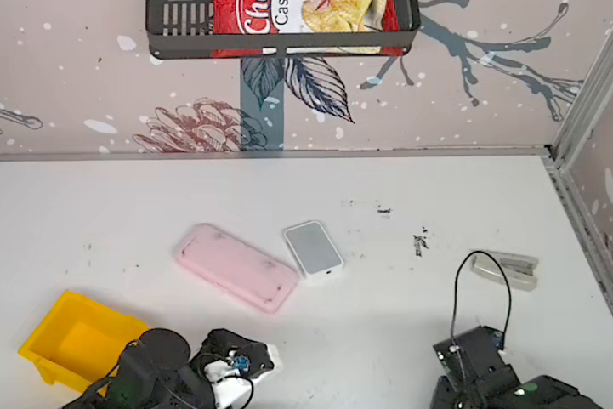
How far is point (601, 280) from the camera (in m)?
1.072
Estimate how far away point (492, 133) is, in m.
1.246
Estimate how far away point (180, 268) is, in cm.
105.8
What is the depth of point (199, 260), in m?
1.057
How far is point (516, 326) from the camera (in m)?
0.997
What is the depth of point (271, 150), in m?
1.272
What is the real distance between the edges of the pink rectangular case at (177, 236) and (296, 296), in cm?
22.9
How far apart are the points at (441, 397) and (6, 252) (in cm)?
75.6
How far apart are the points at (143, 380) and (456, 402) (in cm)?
42.3
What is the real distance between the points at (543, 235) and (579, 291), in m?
0.120
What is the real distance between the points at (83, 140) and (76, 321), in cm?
41.0
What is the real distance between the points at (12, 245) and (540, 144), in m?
1.063
